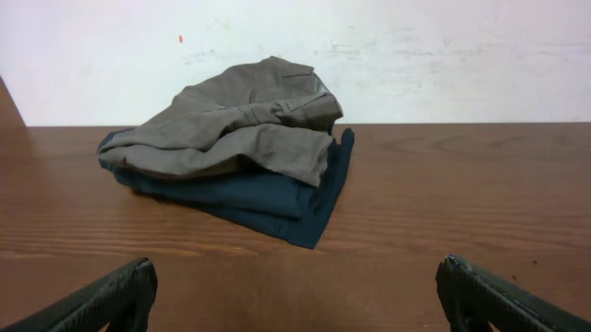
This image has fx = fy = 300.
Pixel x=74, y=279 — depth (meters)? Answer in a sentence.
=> It's 0.294 m away.
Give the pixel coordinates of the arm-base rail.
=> I don't see any arm-base rail in this image.
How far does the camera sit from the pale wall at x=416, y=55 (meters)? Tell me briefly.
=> Depth: 0.561 m.
